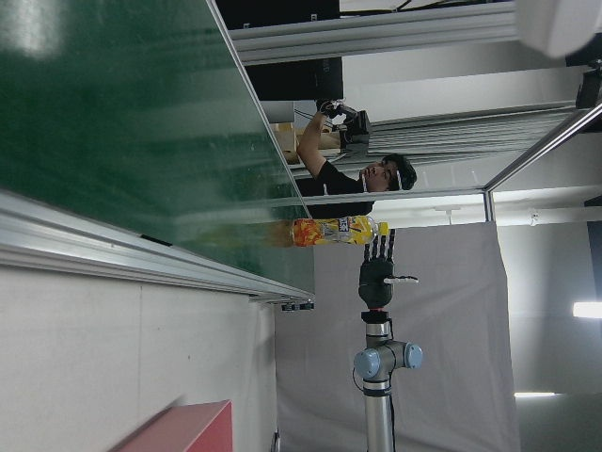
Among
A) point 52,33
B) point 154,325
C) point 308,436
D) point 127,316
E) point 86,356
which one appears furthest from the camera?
point 308,436

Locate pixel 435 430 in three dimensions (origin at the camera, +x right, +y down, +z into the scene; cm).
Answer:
(51.2, 78.7, 166.5)

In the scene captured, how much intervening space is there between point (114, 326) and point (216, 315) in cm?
45.9

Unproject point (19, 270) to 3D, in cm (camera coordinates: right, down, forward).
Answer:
(-28.3, 4.5, 43.2)

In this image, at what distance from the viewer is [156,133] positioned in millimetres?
286

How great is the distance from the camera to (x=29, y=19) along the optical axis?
0.568 ft

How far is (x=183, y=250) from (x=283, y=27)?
0.511 meters

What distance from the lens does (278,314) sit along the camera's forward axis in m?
1.816

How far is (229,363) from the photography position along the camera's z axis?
3.739 ft

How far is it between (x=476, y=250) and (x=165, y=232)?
1.676 meters

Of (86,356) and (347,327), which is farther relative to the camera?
(347,327)

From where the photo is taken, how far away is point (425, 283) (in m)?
1.765

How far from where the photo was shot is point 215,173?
41.7cm

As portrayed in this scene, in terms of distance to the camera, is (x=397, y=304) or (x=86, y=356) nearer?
(x=86, y=356)

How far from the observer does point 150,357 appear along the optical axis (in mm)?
703

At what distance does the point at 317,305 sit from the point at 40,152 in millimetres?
1668

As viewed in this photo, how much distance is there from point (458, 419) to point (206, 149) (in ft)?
5.435

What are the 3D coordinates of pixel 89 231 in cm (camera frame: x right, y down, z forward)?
(-10.2, 0.3, 20.8)

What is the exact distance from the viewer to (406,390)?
1702 millimetres

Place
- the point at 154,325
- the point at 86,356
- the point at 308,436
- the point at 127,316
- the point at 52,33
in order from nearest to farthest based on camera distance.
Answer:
1. the point at 52,33
2. the point at 86,356
3. the point at 127,316
4. the point at 154,325
5. the point at 308,436

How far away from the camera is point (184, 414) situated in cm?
72.1

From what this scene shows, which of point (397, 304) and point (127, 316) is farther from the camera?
point (397, 304)

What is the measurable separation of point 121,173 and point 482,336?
1735 mm
